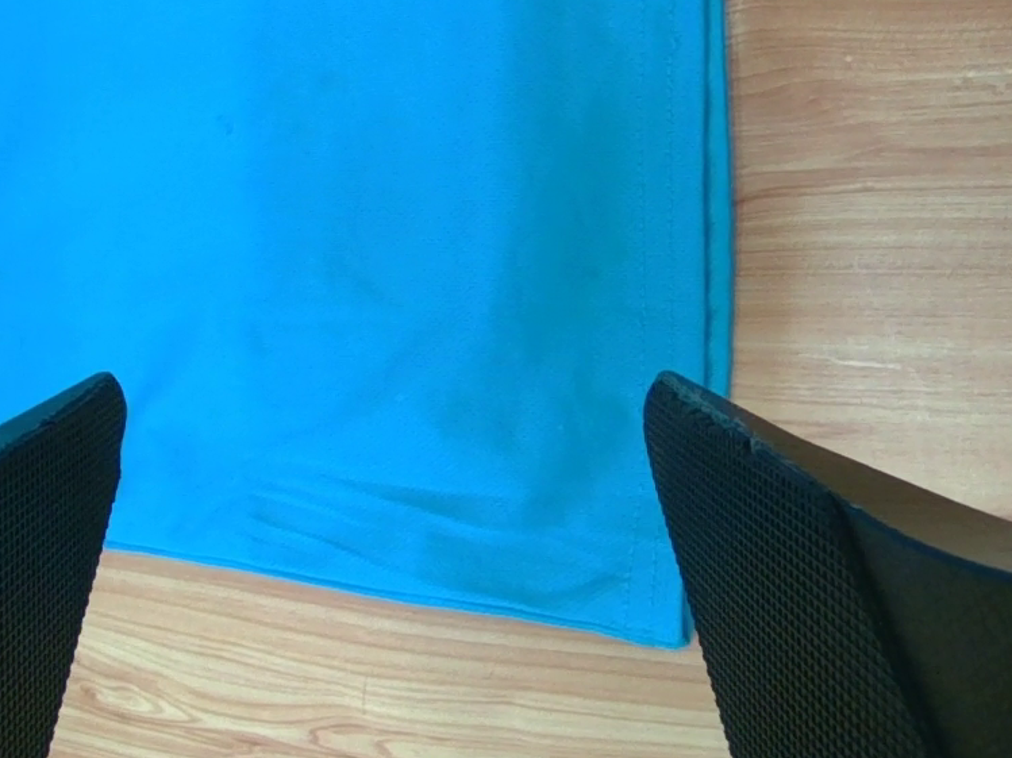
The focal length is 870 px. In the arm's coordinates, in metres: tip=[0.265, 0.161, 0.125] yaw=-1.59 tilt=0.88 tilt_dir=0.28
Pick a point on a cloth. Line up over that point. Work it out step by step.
Cloth: pixel (196, 96)
Spot straight below the gripper: (525, 325)
Gap right in the image: about -0.109 m
Gap up in the image: about 0.073 m
Image right, in the arm's axes = (cos(yaw), sin(yaw)) = (cos(-1.59), sin(-1.59)) = (-0.019, -1.000)
Image up, in the arm's axes = (-sin(yaw), cos(yaw)) = (1.000, -0.019)
Move = gap right * image right + gap up * image up = -0.109 * (-0.019, -1.000) + 0.073 * (1.000, -0.019) = (0.075, 0.108) m
New position = tip + move = (0.265, 0.161) + (0.075, 0.108) = (0.340, 0.269) m
Distance to move = sqrt(0.075^2 + 0.108^2) = 0.131 m
Lined up before moving (within 0.02 m)? 0.131 >= 0.02, so no
